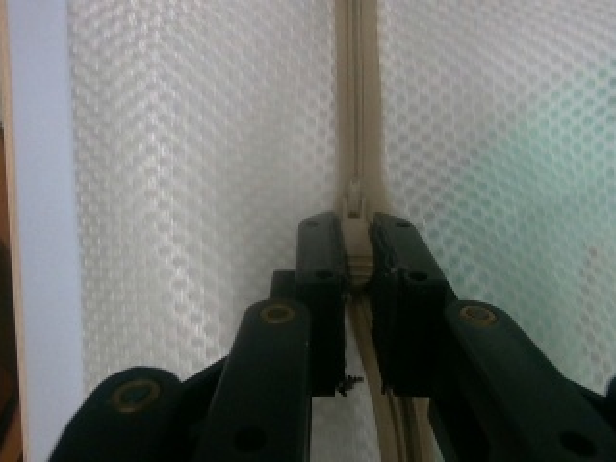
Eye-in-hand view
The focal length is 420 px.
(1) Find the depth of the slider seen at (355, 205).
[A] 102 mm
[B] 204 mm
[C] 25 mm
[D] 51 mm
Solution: [A] 102 mm
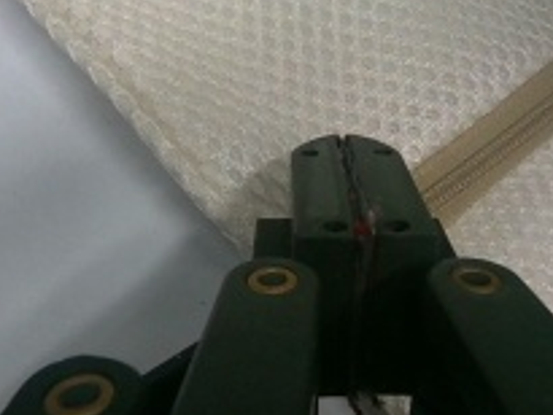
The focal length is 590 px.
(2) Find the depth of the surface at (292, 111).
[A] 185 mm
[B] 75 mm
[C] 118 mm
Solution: [C] 118 mm
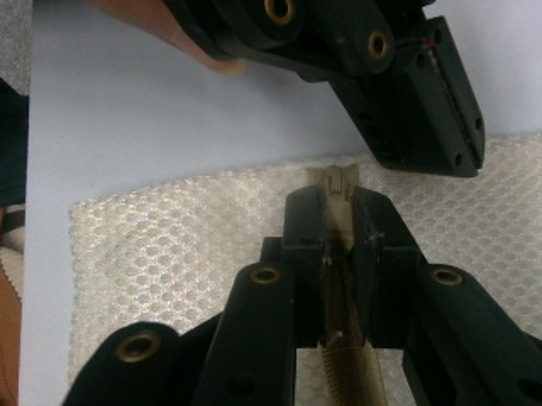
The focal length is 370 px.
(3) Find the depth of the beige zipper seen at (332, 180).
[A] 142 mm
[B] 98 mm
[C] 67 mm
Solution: [B] 98 mm
